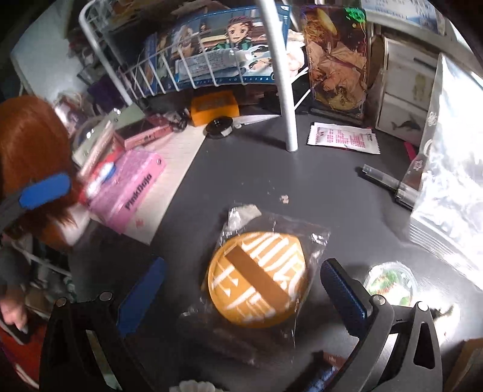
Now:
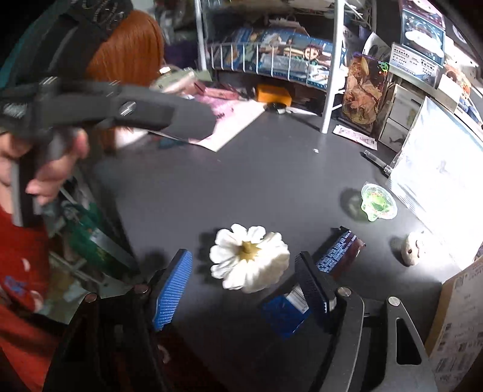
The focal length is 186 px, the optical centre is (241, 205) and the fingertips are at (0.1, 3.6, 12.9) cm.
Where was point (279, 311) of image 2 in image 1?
out of view
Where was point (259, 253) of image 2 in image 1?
out of view
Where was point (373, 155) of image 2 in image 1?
[377, 170]
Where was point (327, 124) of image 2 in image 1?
[295, 134]
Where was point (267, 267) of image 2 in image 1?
out of view
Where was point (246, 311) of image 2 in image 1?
out of view
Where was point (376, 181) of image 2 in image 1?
[387, 227]
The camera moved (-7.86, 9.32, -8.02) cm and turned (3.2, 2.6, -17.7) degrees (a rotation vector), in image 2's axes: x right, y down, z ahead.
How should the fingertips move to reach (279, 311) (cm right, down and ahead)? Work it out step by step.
Match in image 1: out of view, so can't triangulate
Depth by eye ≈ 11.5 cm
Right of the camera ≈ 2.7 cm
Down from the camera ≈ 7.5 cm
From the fingertips = (right, down, depth) - fingertips = (2.7, 7.5, 11.5) - (0.1, 3.6, 12.9) = (2.6, 3.9, -1.4) cm
Would closing now pinch that exact spot? no
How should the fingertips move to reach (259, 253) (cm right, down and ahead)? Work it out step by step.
Match in image 1: out of view, so can't triangulate
Depth by eye ≈ 12.9 cm
Right of the camera = (x - centre x) · depth / focal length = (259 - 241) · 12.9 / 186 = 1.2 cm
Down from the camera = (y - centre y) · depth / focal length = (253 - 205) · 12.9 / 186 = 3.3 cm
From the fingertips = (right, down, depth) - fingertips = (1.2, 3.3, 12.9) - (0.1, 3.6, 12.9) = (1.1, -0.3, 0.0) cm
Would closing now pinch that exact spot? yes
